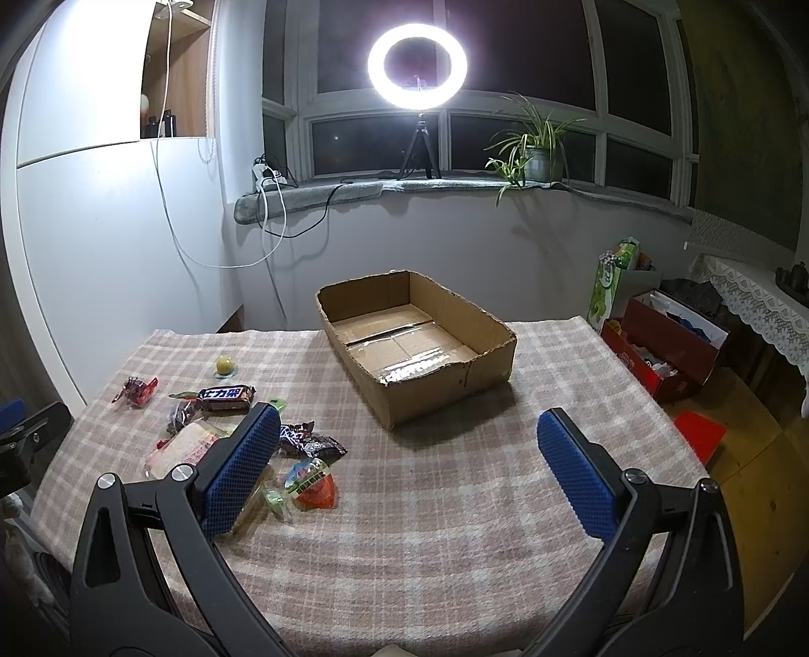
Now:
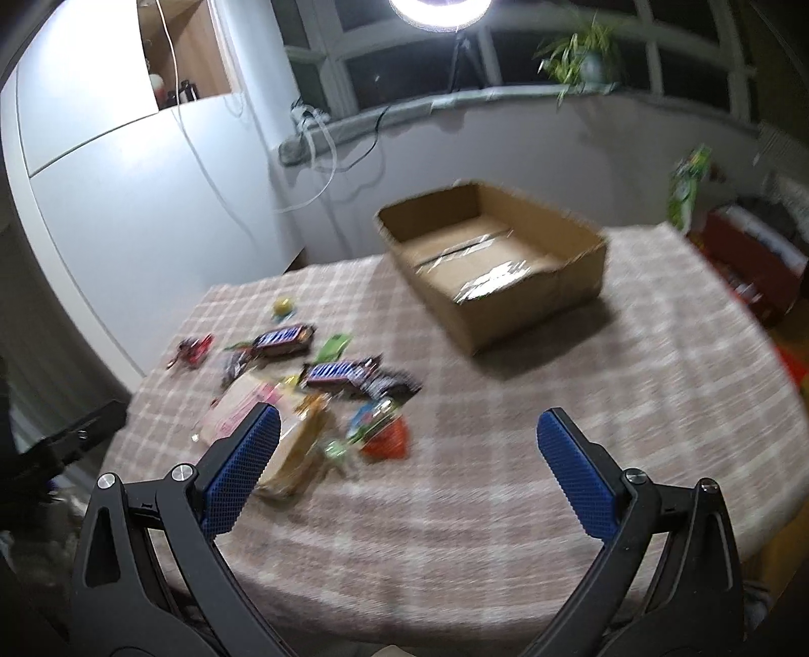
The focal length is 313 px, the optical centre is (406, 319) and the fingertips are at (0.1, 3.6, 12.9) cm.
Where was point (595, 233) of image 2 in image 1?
[507, 328]
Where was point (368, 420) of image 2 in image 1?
[302, 475]
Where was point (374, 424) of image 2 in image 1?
[308, 478]
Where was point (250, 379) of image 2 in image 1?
[198, 429]
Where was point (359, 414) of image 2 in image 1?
[294, 470]
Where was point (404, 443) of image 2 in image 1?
[332, 496]
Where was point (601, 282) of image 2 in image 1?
[510, 370]
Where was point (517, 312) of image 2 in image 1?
[431, 395]
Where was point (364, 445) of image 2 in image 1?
[299, 495]
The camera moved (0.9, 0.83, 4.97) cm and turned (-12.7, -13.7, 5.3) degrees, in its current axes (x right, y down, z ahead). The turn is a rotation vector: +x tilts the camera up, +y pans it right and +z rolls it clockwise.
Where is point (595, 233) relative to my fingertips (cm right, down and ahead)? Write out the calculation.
In image 1: (507, 328)
Lens distortion: too large to triangulate
Depth ≈ 24.3 cm
Right of the camera ≈ 17.5 cm
Down from the camera ≈ -8.0 cm
Offset = (right, down, depth) − fingertips = (17.5, -8.0, 24.3) − (0.1, 3.6, 12.9) = (17.4, -11.6, 11.4) cm
Between the fingers? no
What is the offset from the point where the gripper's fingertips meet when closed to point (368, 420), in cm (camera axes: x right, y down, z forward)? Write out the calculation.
In image 1: (302, 475)
Lens distortion: too large to triangulate
Depth ≈ 20.8 cm
Right of the camera ≈ -2.7 cm
Down from the camera ≈ 7.1 cm
Offset = (right, down, depth) − fingertips = (-2.7, 7.1, 20.8) − (0.1, 3.6, 12.9) = (-2.8, 3.5, 7.9) cm
Between the fingers? no
